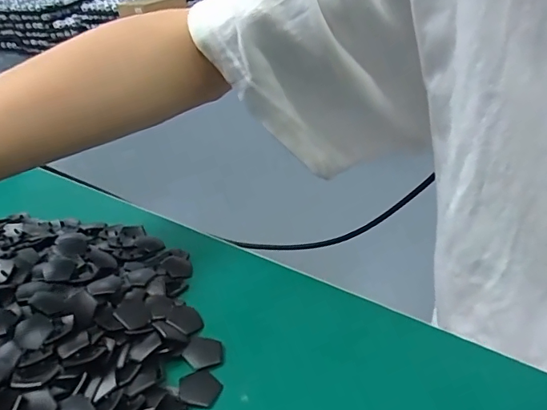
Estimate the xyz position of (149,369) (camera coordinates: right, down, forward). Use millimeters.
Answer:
(-58, 77, 223)

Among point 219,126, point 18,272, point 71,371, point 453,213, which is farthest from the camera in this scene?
point 219,126

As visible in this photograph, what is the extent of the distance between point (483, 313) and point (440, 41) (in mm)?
141

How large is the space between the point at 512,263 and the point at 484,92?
3.31 inches

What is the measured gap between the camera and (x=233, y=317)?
0.257 meters

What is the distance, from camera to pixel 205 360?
0.230 metres

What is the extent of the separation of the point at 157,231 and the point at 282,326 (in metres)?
0.129

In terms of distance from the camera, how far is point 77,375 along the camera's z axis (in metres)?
0.215

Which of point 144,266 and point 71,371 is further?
point 144,266

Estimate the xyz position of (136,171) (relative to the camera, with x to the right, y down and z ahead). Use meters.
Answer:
(-0.128, -0.031, 0.444)

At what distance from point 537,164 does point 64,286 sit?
25.1 cm

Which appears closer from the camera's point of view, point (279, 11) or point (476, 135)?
point (476, 135)

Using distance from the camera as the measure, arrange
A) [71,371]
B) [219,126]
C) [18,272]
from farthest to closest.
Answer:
[219,126] > [18,272] > [71,371]

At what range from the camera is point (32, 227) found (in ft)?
1.114

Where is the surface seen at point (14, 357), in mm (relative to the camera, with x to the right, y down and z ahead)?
(-118, 69, 216)

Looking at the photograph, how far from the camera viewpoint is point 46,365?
0.214 m

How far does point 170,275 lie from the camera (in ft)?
0.932

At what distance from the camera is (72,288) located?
264 mm

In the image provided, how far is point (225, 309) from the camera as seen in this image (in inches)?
10.38

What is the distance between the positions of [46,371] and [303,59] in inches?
8.21

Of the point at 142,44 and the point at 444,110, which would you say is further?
the point at 142,44

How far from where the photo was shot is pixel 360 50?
26.3cm
